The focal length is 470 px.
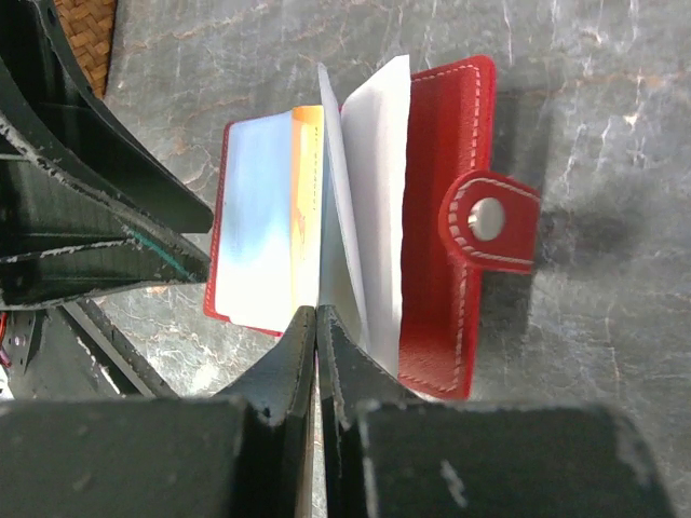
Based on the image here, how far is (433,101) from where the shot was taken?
0.484ft

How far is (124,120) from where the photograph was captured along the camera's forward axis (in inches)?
13.05

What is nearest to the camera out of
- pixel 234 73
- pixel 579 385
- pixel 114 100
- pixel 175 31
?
pixel 579 385

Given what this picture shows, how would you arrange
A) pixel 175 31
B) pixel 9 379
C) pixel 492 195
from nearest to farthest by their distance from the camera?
pixel 492 195 → pixel 175 31 → pixel 9 379

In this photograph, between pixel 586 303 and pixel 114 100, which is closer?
pixel 586 303

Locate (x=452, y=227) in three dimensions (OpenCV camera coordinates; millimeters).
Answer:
(26, -8, 116)

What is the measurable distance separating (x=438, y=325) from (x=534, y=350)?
0.033 meters

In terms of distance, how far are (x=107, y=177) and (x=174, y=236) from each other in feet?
0.181

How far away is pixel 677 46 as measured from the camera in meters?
0.131

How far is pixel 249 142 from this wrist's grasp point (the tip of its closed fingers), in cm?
9.9

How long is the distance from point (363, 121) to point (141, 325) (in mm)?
231

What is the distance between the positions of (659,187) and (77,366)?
0.385 m

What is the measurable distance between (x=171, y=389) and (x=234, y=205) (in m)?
0.130

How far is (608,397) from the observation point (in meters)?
0.135

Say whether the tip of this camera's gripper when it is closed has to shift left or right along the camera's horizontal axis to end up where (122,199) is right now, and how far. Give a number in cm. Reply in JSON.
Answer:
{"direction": "left", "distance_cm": 7.5}

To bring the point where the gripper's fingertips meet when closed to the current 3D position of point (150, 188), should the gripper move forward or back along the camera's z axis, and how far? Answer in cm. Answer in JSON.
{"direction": "forward", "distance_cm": 7.1}

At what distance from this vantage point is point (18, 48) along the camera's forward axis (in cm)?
17.4

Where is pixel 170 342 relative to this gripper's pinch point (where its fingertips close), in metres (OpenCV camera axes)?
(-0.097, 0.033, 0.126)

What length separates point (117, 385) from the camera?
314 mm

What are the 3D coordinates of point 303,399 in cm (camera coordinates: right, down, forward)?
(-0.7, 2.3, 7.6)

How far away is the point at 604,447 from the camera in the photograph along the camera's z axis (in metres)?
0.032

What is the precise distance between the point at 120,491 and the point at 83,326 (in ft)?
1.283

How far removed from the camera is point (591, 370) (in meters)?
0.138

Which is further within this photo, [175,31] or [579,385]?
[175,31]

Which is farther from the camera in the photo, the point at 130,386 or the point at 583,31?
the point at 130,386

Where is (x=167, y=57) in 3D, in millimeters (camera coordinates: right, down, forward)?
(-117, -132, 299)

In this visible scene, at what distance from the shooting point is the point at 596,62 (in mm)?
143
